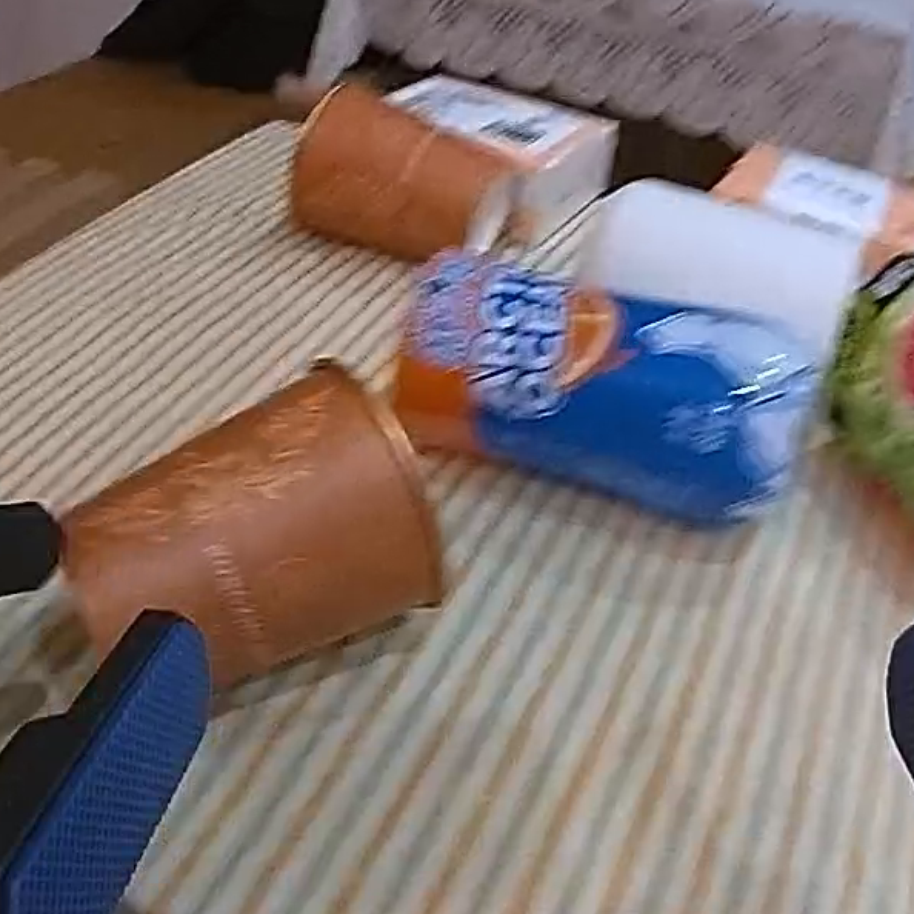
Which sits in front relative to the camera, the cloth at (579, 874) or the white roll? -> the cloth
What's the distance between the white roll at (663, 243) and the cloth at (579, 874)? -> about 211 millimetres
How broad is the orange paper cup at (288, 528)? -> about 58 millimetres
What depth would a depth sensor at the camera report for the orange paper cup at (288, 528)? -> about 208 millimetres
